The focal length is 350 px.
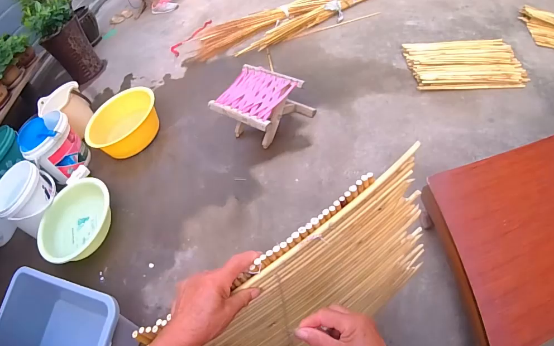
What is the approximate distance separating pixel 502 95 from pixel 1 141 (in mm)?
2284

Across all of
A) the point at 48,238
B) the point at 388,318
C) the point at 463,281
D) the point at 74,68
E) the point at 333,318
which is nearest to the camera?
the point at 333,318

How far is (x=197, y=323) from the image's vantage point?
334 mm

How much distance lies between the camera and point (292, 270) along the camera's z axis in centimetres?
42.5

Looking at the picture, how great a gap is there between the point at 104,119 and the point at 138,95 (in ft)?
0.634

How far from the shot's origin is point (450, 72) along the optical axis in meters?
1.168

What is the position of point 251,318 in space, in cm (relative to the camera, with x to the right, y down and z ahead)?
(-3.3, 20.5, 45.3)

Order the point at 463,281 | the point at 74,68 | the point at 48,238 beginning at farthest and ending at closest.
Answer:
the point at 74,68, the point at 48,238, the point at 463,281

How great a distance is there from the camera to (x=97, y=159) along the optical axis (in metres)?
1.453

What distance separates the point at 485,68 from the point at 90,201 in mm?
1663

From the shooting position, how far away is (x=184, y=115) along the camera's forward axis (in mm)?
1421

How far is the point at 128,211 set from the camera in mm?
1166

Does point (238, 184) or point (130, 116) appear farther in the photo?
point (130, 116)

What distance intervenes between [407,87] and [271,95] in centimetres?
53.2

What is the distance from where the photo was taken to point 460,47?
4.050 feet

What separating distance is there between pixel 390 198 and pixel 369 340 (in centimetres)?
20.7

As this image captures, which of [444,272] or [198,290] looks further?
[444,272]

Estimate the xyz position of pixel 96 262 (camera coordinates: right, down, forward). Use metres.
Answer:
(-0.650, 0.322, 1.092)

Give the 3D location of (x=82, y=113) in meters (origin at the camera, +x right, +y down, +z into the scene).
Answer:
(-0.932, -0.304, 1.457)

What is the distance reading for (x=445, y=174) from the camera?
741 millimetres

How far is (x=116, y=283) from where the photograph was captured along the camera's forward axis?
3.310 ft

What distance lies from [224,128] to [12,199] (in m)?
0.931
